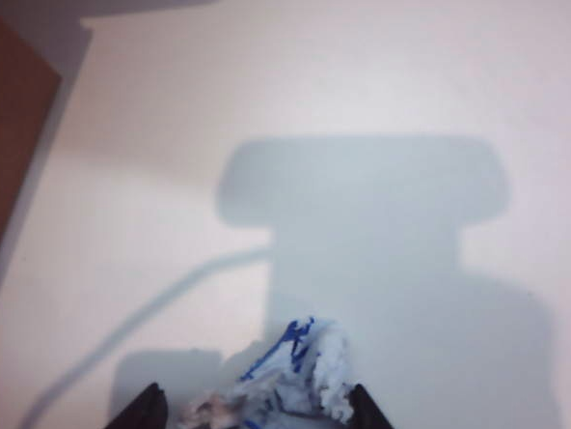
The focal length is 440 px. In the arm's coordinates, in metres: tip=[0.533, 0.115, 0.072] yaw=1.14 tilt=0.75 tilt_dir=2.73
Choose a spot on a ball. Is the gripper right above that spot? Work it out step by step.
Ball: pixel (287, 395)
Where the gripper would land: (267, 390)
Gap right in the image ≈ 0.005 m
Gap up in the image ≈ -0.001 m
Image right, in the arm's axes = (cos(yaw), sin(yaw)) = (cos(1.14), sin(1.14)) = (0.418, 0.909)
Image up, in the arm's axes = (-sin(yaw), cos(yaw)) = (-0.909, 0.418)
Move = gap right × image right + gap up × image up = 0.005 × (0.418, 0.909) + (-0.001) × (-0.909, 0.418) = (0.003, 0.004) m
Goal = tip + move = (0.533, 0.115) + (0.003, 0.004) = (0.536, 0.119) m
Distance to move = √(0.003² + 0.004²) = 0.005 m
Lined up (within 0.02 m)? 0.005 < 0.02, so yes
